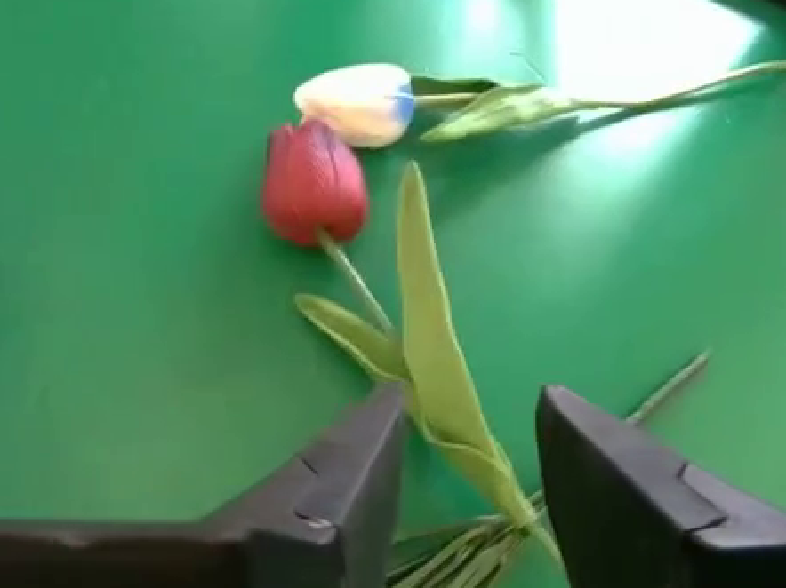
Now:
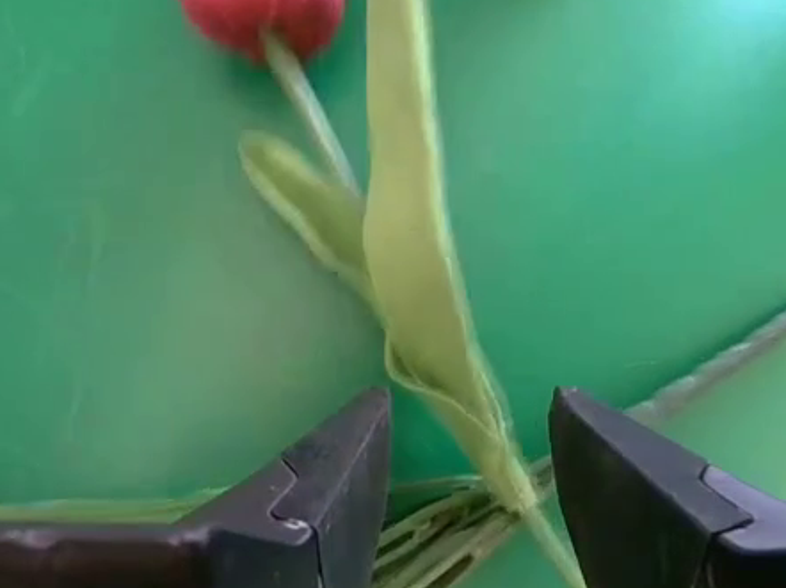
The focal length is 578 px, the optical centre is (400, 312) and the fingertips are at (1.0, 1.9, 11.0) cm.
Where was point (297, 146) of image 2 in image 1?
[335, 303]
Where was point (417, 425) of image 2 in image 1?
[444, 481]
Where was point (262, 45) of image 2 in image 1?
[319, 240]
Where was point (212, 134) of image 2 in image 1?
[275, 297]
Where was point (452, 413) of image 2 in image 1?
[470, 458]
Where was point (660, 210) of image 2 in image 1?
[566, 334]
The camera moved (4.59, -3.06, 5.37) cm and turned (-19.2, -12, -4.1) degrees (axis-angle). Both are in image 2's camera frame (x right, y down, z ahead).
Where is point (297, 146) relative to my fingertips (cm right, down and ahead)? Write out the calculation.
Match in image 1: (335, 303)
Lens distortion: small
With the camera's turn undone = (335, 303) rotated by (19.2, 12, 4.1) degrees = (466, 100)
Parallax in x = 466 - 297 = 169 px
Pixels from centre = 466 - 400 = 66 px
Depth = (focal length * move right - pixels from centre * move ahead) / parallax = (578 * 4.59 - 66 * 5.37) / 169 = (2653.02 - 354.42) / 169 = 2298.6 / 169 = 13.6 cm
Right of the camera = (x - centre x) * depth / focal length = (297 - 400) * 13.6 / 578 = -2.4 cm
Down from the camera = (y - centre y) * depth / focal length = (146 - 312) * 13.6 / 578 = -3.9 cm
From the fingertips = (right, down, depth) - fingertips = (-2.4, -3.9, 13.6) - (1.0, 1.9, 11.0) = (-3.4, -5.8, 2.6) cm
Between the fingers? no
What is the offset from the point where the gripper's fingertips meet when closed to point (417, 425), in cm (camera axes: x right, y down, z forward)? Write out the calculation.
Match in image 1: (444, 481)
Lens distortion: small
With the camera's turn undone = (444, 481) rotated by (19.2, 12, 4.1) degrees = (561, 292)
Parallax in x = 561 - 417 = 144 px
Pixels from centre = 561 - 400 = 161 px
Depth = (focal length * move right - pixels from centre * move ahead) / parallax = (578 * 4.59 - 161 * 5.37) / 144 = (2653.02 - 864.57) / 144 = 1788.45 / 144 = 12.4 cm
Right of the camera = (x - centre x) * depth / focal length = (417 - 400) * 12.4 / 578 = 0.4 cm
Down from the camera = (y - centre y) * depth / focal length = (425 - 312) * 12.4 / 578 = 2.4 cm
From the fingertips = (right, down, depth) - fingertips = (0.4, 2.4, 12.4) - (1.0, 1.9, 11.0) = (-0.6, 0.5, 1.4) cm
Between the fingers? maybe
